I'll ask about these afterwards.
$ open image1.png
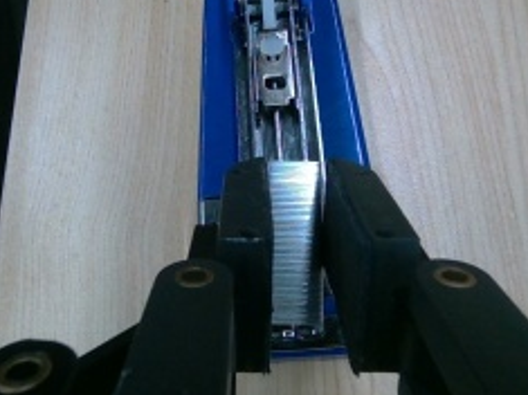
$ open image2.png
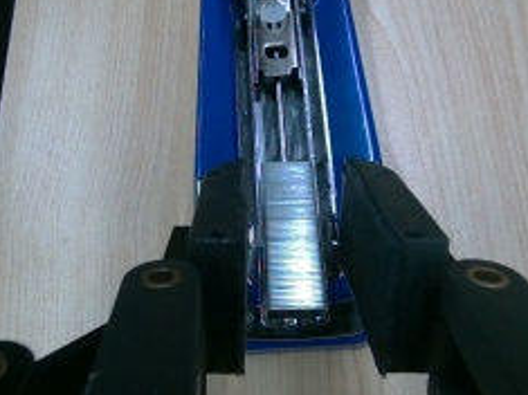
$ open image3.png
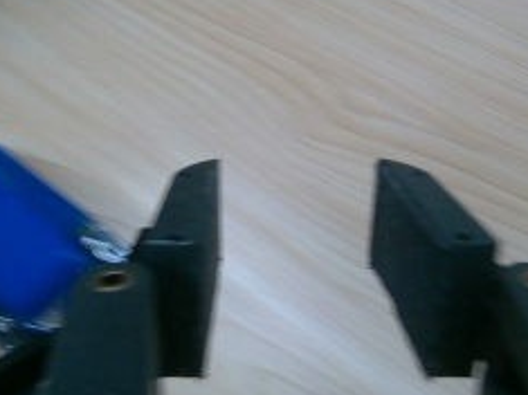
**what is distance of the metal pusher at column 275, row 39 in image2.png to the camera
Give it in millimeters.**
133mm

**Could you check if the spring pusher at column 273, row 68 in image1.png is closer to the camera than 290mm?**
yes

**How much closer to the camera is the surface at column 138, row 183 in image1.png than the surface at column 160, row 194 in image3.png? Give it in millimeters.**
40mm

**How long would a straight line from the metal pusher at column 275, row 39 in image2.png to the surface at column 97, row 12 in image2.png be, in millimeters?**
82mm

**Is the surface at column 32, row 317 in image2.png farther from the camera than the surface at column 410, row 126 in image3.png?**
no

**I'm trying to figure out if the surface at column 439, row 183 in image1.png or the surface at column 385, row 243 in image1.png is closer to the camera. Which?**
the surface at column 385, row 243 in image1.png

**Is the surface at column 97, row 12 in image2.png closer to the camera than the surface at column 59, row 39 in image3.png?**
yes

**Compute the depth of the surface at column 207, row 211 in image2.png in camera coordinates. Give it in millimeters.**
81mm

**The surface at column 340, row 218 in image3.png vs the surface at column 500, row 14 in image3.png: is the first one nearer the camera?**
yes

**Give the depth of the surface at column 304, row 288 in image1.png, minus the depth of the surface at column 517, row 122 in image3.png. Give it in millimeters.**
-118mm

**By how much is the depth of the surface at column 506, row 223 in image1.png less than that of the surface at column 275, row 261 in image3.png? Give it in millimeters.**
29mm

